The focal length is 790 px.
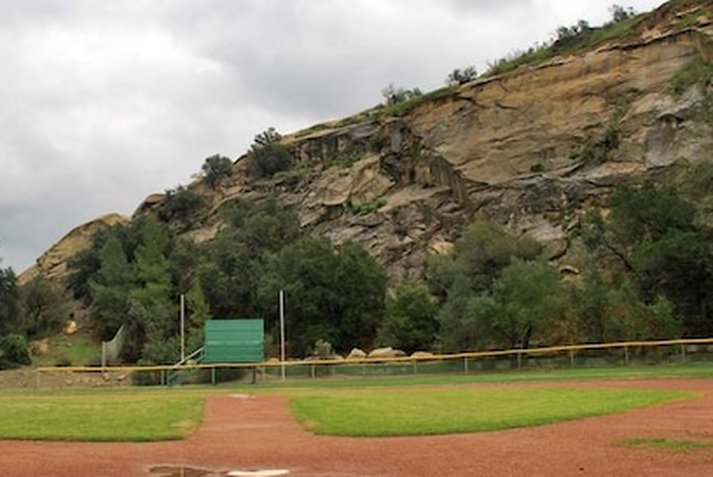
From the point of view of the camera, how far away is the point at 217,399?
31.3m

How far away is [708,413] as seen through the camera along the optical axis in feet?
64.2

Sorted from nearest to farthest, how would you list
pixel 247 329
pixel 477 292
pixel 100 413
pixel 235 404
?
pixel 100 413 → pixel 235 404 → pixel 247 329 → pixel 477 292

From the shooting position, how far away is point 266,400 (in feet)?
97.7

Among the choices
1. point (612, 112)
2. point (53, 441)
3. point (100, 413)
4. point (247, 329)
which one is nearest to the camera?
point (53, 441)

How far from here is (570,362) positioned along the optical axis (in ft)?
145

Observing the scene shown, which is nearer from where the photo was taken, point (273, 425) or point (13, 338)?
point (273, 425)

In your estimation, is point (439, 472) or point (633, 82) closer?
point (439, 472)

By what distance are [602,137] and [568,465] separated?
67686 millimetres

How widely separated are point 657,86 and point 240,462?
7038 centimetres

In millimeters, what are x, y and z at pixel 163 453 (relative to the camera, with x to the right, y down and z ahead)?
(-3802, 4225, 15390)

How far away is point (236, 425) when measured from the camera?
20686 mm

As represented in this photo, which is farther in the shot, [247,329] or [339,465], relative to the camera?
[247,329]

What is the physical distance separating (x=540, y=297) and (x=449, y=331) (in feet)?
27.4

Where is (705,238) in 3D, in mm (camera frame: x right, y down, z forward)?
(20633, -49, 49156)

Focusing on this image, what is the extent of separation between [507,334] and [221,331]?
18.3 m

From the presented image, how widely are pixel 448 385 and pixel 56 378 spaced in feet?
83.8

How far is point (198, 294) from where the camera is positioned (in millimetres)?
78524

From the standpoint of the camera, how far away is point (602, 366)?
44078 millimetres

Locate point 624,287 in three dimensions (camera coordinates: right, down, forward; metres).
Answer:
(16.21, 2.94, 49.90)

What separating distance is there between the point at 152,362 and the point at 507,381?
3681 cm

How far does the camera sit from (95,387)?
4688cm

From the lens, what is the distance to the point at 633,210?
52.2 meters
